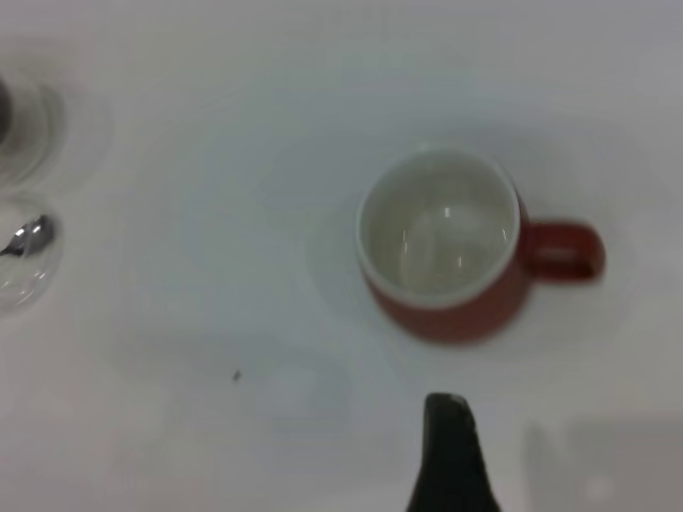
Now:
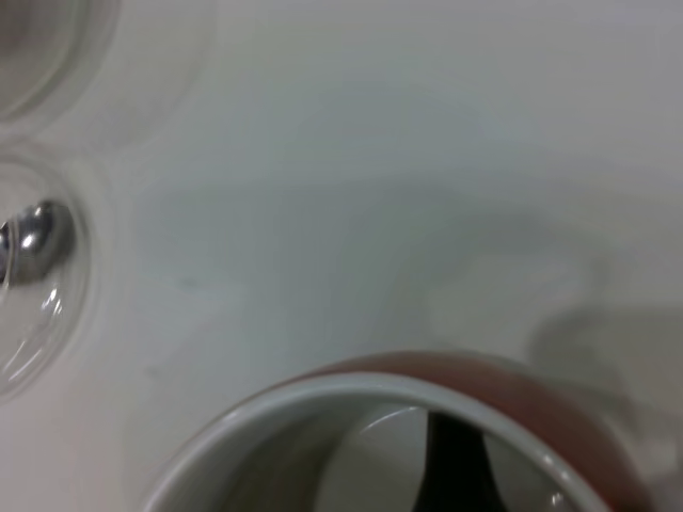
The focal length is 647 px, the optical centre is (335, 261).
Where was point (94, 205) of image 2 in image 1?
[63, 215]
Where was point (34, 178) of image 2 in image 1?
[33, 208]
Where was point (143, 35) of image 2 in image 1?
[81, 139]
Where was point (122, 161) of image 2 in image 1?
[75, 195]
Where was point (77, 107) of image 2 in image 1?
[52, 173]
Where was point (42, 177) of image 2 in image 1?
[37, 207]
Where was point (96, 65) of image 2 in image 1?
[60, 154]
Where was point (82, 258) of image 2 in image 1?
[59, 239]
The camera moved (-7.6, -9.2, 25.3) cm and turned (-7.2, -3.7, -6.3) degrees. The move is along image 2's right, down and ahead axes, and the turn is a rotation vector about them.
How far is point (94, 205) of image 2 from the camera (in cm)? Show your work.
In image 1: (63, 215)
Lens distortion: small
Without the rotation = (63, 215) rotated by (7.2, 3.7, 6.3) degrees = (117, 107)
Shift in y = 107 - 205 = -98 px
Pixels from centre = 107 - 261 = -154 px
Depth = (focal length * move down - pixels from centre * move ahead) / shift = (647 * (-9.2) - (-154) * 25.3) / (-98) = (-5952.4 - (-3896.2)) / (-98) = -2056.2 / (-98) = 21.0 cm
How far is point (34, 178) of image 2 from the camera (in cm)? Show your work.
In image 1: (33, 208)
Lens distortion: small
Without the rotation = (33, 208) rotated by (7.2, 3.7, 6.3) degrees = (89, 97)
Shift in y = 97 - 178 = -81 px
Pixels from centre = 97 - 261 = -164 px
Depth = (focal length * move down - pixels from centre * move ahead) / shift = (647 * (-9.2) - (-164) * 25.3) / (-81) = (-5952.4 - (-4149.2)) / (-81) = -1803.2 / (-81) = 22.3 cm
